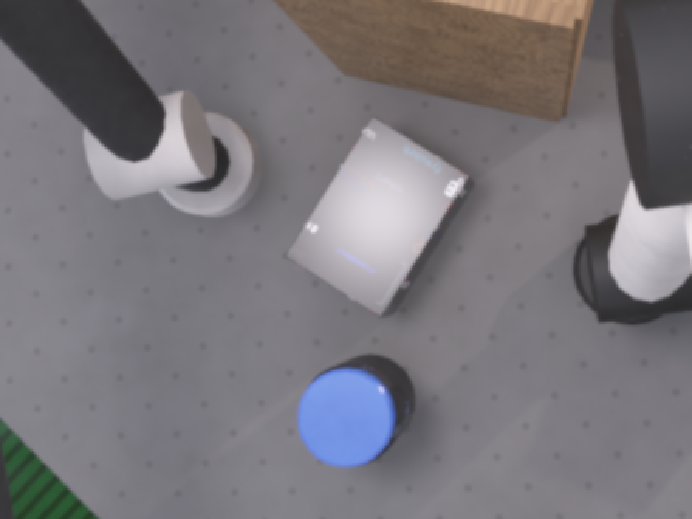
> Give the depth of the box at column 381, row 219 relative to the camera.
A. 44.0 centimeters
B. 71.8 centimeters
B
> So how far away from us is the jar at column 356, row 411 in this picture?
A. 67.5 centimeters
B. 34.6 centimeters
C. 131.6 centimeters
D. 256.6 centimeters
A
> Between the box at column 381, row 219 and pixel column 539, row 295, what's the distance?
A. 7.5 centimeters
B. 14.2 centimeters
B
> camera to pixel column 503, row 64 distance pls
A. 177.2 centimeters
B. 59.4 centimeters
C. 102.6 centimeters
B
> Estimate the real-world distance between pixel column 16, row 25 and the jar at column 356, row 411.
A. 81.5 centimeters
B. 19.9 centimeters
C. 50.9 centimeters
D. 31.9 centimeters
D
